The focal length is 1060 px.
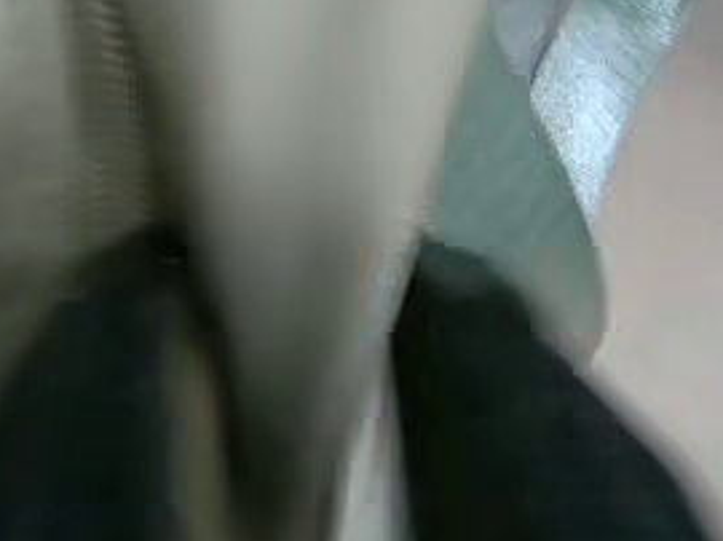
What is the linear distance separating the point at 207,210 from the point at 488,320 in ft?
0.077

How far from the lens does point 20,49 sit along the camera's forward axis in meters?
0.087

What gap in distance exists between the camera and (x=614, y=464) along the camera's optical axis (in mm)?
73

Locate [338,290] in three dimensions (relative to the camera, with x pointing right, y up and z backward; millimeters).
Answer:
(-2, -1, -83)

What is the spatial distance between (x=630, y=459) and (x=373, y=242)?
0.024 metres

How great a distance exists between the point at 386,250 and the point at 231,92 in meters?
0.017

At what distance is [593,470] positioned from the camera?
0.237 feet

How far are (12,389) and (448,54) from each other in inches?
1.74

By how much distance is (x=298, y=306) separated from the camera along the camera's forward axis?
0.083 m

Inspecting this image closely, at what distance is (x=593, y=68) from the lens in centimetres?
18.6

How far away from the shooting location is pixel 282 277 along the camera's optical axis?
83 mm

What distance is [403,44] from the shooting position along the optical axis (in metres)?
0.086

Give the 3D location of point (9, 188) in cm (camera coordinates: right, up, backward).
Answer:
(-3.2, 0.7, -9.2)

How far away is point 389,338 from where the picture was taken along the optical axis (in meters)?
0.085

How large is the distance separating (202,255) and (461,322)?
0.85 inches

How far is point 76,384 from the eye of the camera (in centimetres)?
7.4

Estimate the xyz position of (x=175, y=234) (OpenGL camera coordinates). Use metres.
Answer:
(-0.016, 0.003, -0.091)
